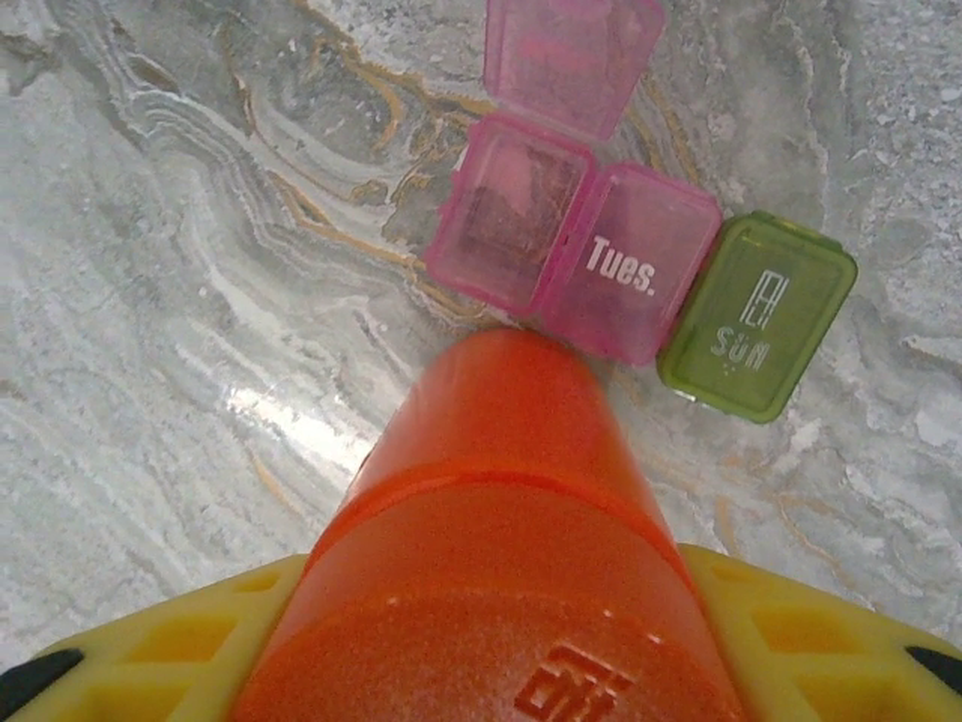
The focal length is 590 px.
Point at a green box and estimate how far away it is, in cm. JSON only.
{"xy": [776, 282], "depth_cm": 12.1}
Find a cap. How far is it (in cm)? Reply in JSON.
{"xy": [565, 60], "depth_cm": 13.9}
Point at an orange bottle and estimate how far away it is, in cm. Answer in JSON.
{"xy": [496, 575], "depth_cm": 5.1}
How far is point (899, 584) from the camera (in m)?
0.157
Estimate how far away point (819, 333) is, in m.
0.122
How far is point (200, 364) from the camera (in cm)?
17.1
